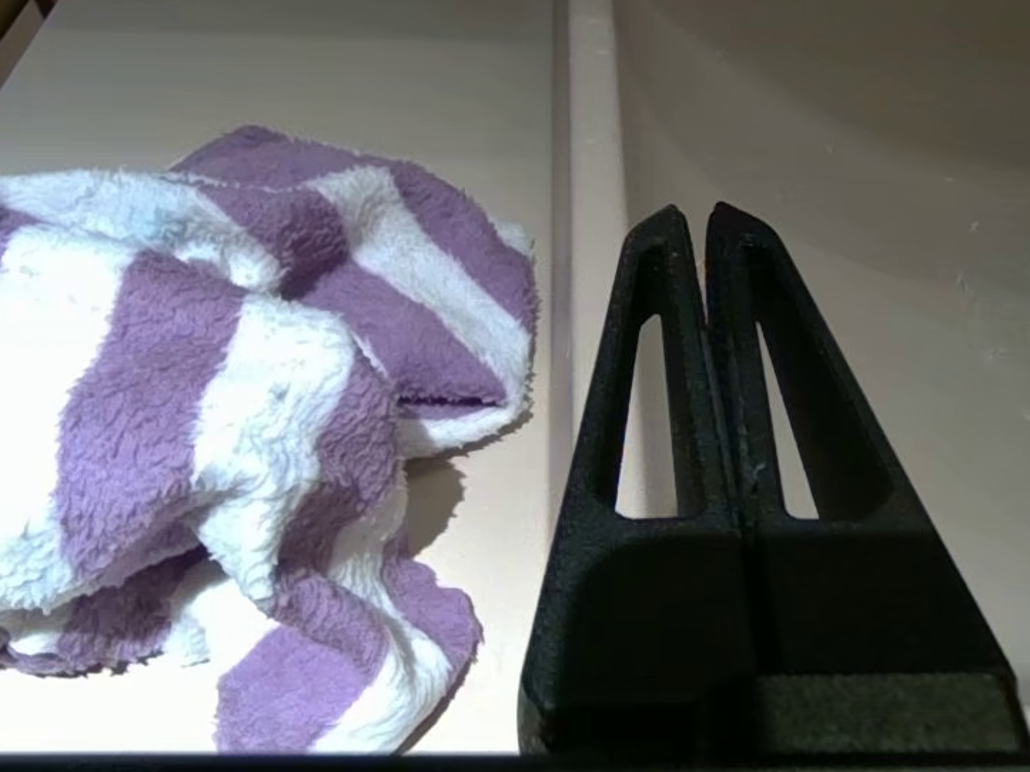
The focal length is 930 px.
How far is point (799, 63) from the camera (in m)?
0.43
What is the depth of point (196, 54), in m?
0.38
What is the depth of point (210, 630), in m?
0.20
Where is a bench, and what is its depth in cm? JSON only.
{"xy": [341, 24], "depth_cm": 40.2}
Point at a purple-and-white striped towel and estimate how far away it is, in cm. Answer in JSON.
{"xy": [84, 424], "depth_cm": 17.6}
